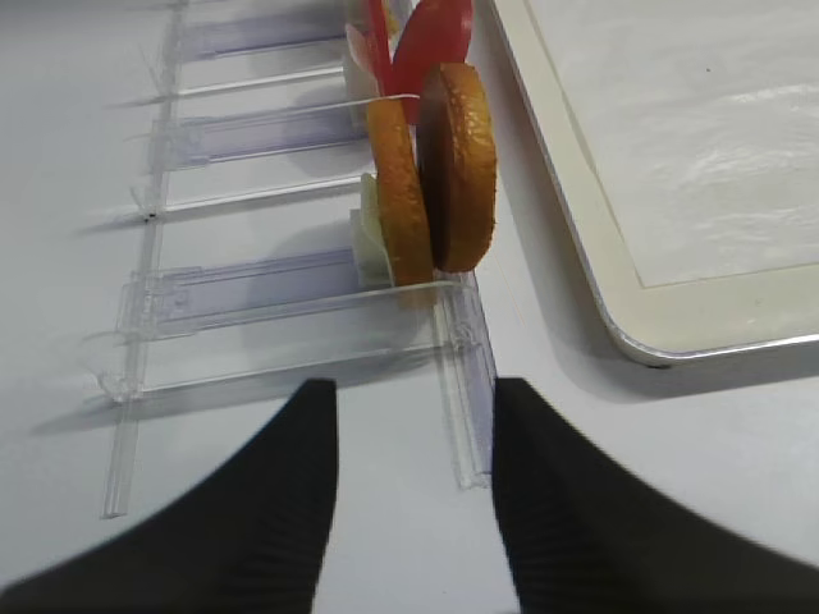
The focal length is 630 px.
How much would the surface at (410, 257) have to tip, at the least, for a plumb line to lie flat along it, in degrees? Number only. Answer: 26
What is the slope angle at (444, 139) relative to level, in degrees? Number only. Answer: 75
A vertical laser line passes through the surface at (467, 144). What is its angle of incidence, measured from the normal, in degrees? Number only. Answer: 24
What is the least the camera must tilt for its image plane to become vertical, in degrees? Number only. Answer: 59
